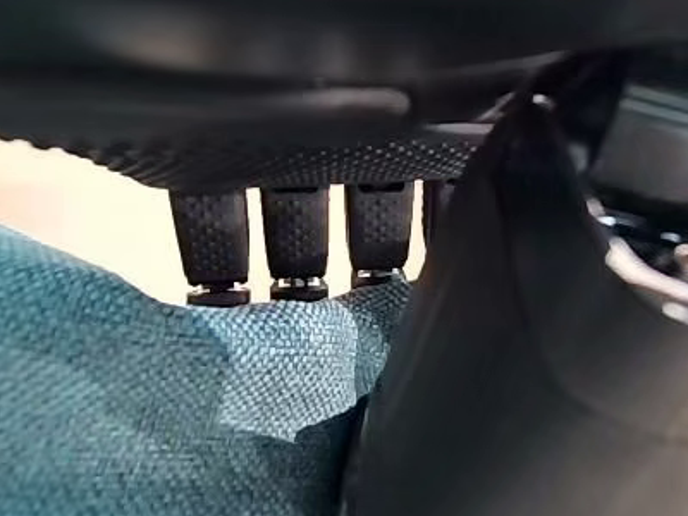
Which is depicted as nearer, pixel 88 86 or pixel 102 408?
pixel 88 86

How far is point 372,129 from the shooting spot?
0.229 feet

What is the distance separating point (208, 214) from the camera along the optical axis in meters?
0.128

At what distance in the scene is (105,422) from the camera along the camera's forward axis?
0.080m

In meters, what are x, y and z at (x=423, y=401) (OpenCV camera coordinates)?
(0.010, 0.018, 0.069)

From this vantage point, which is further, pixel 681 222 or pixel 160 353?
pixel 160 353

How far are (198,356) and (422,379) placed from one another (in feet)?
0.125

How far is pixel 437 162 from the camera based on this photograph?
0.085 metres

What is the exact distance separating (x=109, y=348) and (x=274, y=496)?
35 millimetres

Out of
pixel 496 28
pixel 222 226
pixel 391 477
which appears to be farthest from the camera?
pixel 222 226

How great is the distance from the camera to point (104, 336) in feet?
0.280

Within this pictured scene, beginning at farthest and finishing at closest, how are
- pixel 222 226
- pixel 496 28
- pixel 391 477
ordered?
pixel 222 226
pixel 391 477
pixel 496 28

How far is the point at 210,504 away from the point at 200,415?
0.042 ft

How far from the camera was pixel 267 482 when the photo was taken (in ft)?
0.265

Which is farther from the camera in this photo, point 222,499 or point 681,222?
point 222,499

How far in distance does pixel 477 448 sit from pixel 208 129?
52mm

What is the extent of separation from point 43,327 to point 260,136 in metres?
0.048

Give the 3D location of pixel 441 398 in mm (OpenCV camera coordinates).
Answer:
(12, 17, 66)

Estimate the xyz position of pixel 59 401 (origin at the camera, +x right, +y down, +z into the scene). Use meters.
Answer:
(-0.043, 0.022, 0.079)

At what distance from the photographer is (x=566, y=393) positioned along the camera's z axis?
5.5cm

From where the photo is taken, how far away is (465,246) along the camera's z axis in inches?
2.49

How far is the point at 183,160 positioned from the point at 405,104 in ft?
0.122

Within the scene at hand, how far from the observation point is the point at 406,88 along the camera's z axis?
2.36 inches
